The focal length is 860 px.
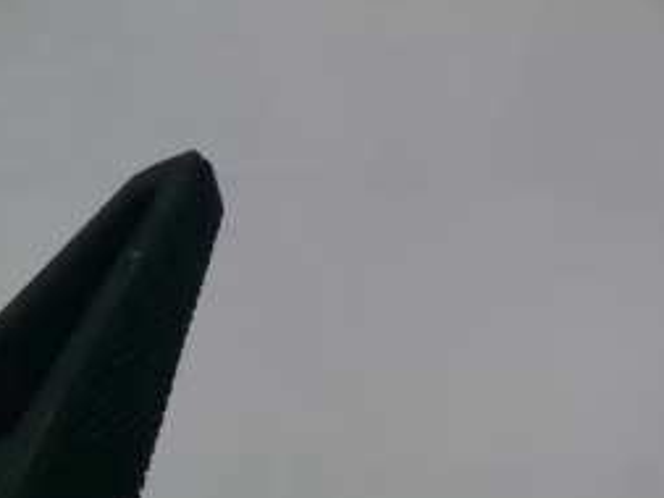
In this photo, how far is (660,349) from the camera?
0.27 m

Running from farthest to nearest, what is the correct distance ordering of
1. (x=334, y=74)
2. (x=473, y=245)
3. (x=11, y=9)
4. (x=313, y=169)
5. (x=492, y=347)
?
1. (x=11, y=9)
2. (x=334, y=74)
3. (x=313, y=169)
4. (x=473, y=245)
5. (x=492, y=347)

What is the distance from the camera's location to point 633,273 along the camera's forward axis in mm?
293

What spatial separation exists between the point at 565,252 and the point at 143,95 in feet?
0.65

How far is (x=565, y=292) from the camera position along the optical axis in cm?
28.9

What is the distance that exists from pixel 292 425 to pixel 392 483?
3.6cm

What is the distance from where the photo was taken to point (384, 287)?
29.9cm

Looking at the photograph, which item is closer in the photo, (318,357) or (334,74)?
(318,357)

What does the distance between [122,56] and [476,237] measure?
19.7 centimetres

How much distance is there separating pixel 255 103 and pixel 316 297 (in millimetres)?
116

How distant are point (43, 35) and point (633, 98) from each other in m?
0.28

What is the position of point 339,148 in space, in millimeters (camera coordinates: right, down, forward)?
(5, -42, 355)

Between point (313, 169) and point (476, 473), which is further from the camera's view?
point (313, 169)

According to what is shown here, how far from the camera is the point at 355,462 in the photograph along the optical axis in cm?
25.3

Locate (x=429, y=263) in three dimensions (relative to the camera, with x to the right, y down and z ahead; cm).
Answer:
(3.6, 0.5, 30.5)

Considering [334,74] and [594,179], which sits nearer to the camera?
[594,179]

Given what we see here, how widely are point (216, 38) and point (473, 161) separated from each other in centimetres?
15.0

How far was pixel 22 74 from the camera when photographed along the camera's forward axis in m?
0.41

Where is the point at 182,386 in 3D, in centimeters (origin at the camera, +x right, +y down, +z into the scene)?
(-4.4, 4.3, 27.7)

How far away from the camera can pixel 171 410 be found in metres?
0.27

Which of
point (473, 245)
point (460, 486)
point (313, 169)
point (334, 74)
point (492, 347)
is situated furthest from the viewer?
point (334, 74)

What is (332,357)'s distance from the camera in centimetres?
28.0

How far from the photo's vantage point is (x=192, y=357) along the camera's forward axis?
0.28 meters
